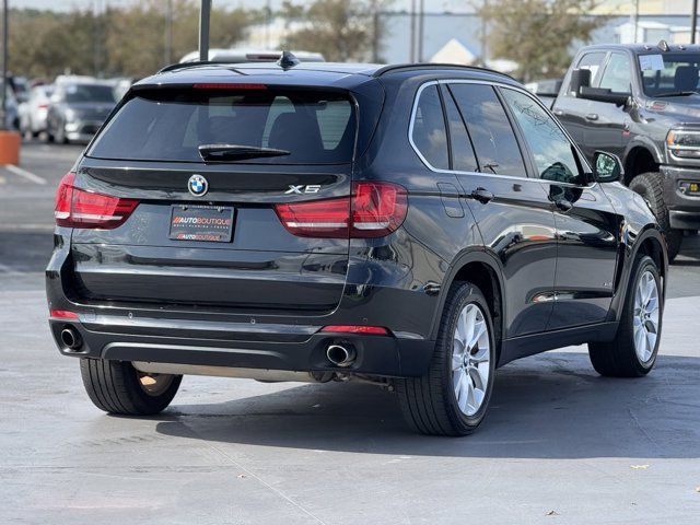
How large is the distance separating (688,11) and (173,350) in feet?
81.8

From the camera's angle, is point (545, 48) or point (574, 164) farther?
point (545, 48)

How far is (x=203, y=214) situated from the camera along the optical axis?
7.35 metres

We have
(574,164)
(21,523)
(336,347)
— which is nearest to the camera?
(21,523)

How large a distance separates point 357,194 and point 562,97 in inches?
424

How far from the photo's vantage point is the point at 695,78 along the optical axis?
16.5 meters

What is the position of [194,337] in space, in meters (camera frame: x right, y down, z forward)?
(-0.69, 0.33, 7.32)

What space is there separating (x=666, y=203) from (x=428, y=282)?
29.1 feet

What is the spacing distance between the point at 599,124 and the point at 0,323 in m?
7.06

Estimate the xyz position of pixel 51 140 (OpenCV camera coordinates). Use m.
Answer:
(-9.07, -3.71, 50.31)

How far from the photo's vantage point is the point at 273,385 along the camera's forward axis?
31.3 ft

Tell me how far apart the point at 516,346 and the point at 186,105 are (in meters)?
2.12

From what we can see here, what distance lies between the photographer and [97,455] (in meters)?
7.43

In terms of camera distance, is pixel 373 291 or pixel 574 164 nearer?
pixel 373 291

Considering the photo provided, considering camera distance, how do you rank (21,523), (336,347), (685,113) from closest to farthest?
(21,523) < (336,347) < (685,113)

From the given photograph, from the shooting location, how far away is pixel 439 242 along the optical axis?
7.46 meters

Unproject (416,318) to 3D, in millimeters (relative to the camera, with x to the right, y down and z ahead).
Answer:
(293, 249, 7324)

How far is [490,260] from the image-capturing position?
7.96m

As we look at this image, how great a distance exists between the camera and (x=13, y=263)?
1691 centimetres

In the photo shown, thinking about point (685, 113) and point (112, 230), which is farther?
point (685, 113)

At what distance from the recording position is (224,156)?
292 inches

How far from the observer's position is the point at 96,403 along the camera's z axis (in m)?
8.34

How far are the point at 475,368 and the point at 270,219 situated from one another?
4.54 ft
